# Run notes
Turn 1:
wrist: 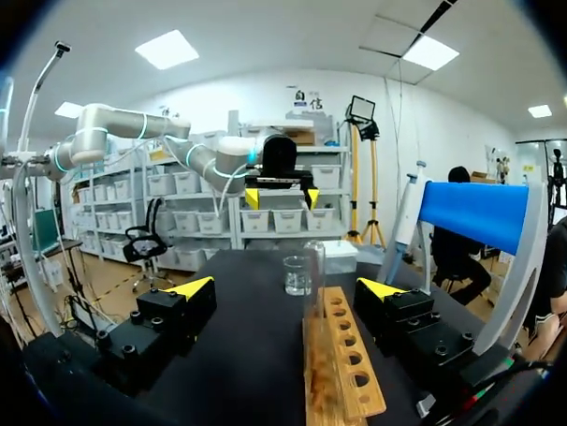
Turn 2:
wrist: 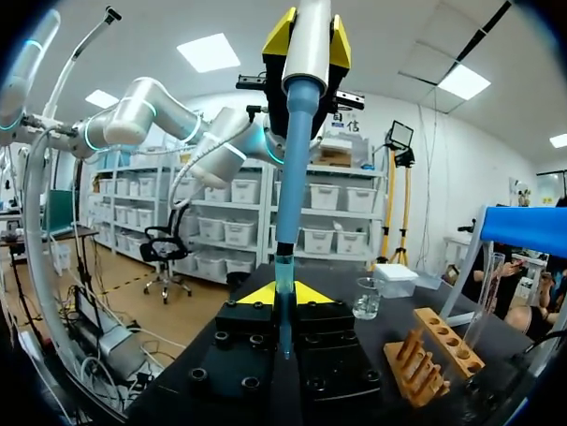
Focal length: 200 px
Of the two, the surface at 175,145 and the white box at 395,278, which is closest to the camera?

The white box at 395,278 is in front.

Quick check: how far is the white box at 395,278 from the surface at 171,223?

About 201 centimetres, straight-line.

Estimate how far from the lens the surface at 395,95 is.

About 208 centimetres from the camera.

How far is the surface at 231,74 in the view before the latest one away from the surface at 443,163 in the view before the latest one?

Looks like 343 centimetres.

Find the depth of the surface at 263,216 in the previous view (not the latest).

The surface at 263,216 in the previous view (not the latest) sits about 193 centimetres away.

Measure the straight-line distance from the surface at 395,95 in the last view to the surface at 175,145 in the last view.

roughly 300 centimetres

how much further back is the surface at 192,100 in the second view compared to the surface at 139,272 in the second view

62 centimetres more distance.

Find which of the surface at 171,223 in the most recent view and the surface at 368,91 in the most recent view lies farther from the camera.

The surface at 368,91 in the most recent view is more distant.

